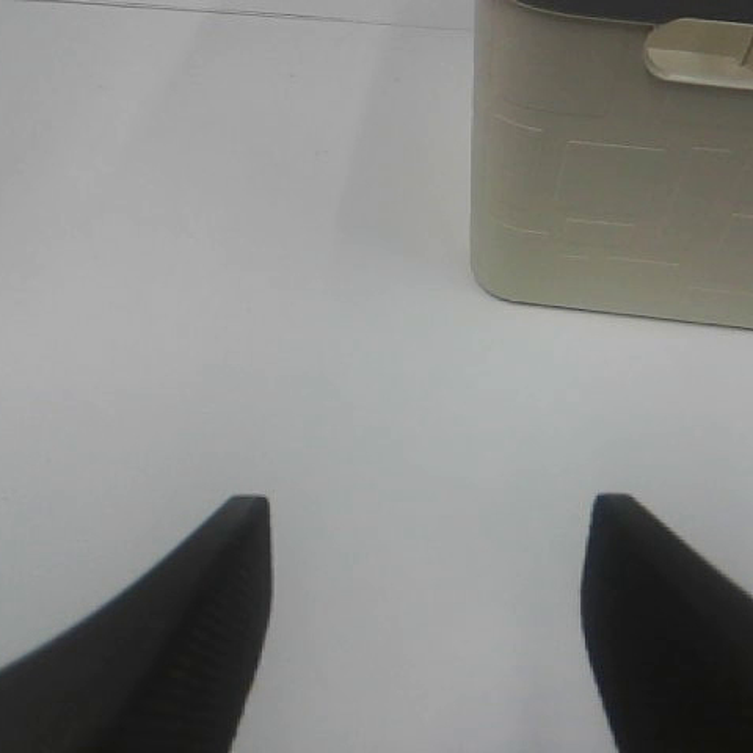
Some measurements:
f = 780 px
lateral and vertical fingertip move to the beige bin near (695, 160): right by 130 mm and up by 23 mm
the beige bin along-axis offset from fingertips: 272 mm
